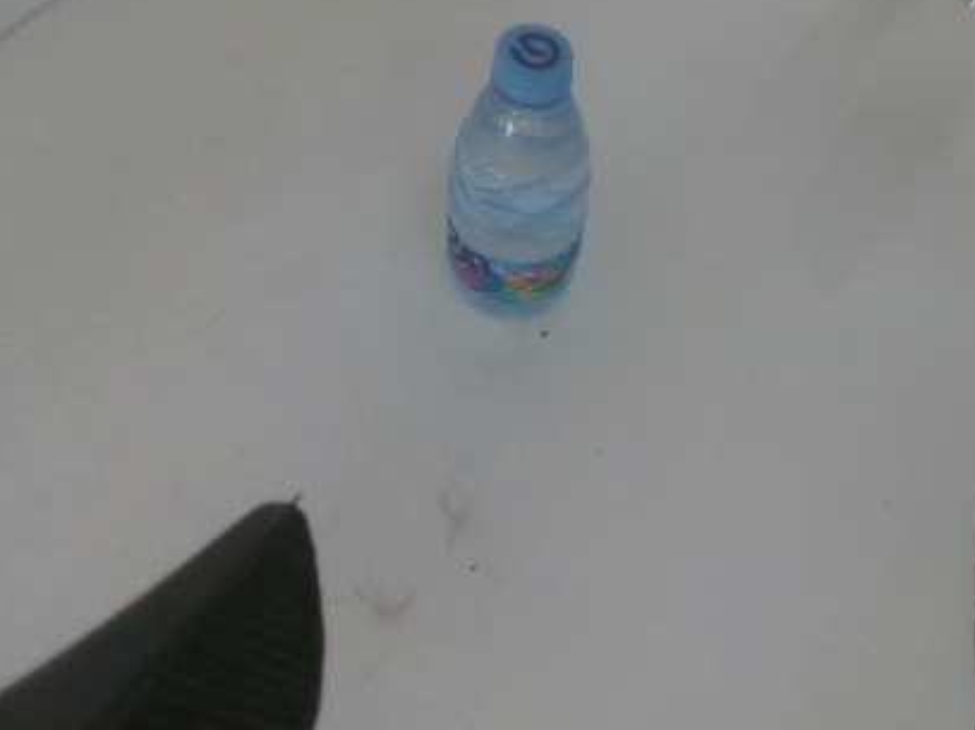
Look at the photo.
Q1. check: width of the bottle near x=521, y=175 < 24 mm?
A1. no

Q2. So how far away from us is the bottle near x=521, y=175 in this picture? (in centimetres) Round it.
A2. about 46 cm

